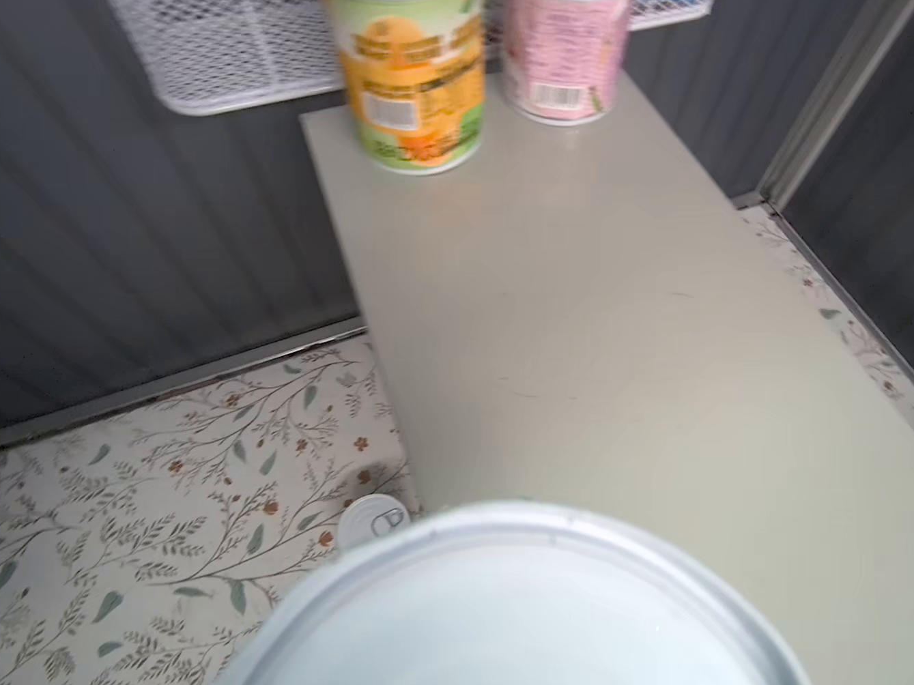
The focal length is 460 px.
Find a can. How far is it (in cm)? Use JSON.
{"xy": [409, 33], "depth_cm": 19.8}
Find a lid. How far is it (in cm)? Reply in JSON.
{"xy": [514, 653], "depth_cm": 8.6}
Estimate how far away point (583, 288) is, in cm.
22.9
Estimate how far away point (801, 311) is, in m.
0.227
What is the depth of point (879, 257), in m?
0.684
